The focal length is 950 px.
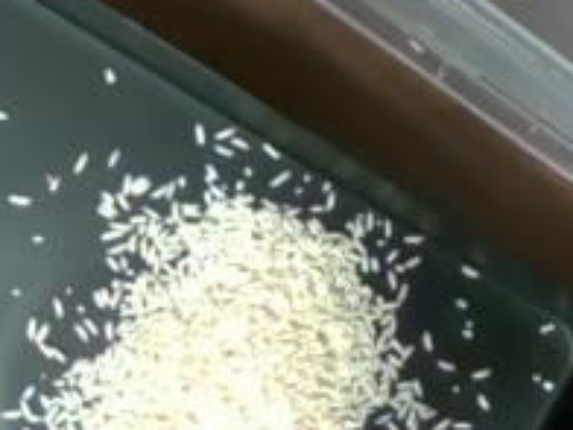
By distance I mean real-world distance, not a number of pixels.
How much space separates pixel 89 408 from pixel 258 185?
8.7 centimetres

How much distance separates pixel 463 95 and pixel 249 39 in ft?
0.241

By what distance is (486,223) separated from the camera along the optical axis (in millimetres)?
323

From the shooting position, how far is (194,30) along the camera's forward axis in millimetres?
302

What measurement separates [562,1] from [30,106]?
17.6cm

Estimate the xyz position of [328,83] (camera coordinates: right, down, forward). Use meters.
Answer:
(0.014, -0.043, 0.309)

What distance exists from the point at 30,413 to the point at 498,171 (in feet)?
0.554

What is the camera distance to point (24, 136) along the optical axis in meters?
0.297

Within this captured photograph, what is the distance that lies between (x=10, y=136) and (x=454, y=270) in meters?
0.148

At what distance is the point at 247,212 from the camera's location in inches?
12.16

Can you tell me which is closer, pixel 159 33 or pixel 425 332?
pixel 159 33

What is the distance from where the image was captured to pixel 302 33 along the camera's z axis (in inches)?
12.05

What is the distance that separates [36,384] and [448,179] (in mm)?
146

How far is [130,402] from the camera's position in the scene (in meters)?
0.313

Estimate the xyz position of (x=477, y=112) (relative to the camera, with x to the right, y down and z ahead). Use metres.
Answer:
(0.065, -0.035, 0.316)

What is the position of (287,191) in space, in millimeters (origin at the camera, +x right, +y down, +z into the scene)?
(1, -8, 310)

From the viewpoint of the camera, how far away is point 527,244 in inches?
12.82

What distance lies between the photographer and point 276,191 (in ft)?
1.015

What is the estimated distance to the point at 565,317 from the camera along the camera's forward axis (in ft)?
1.075
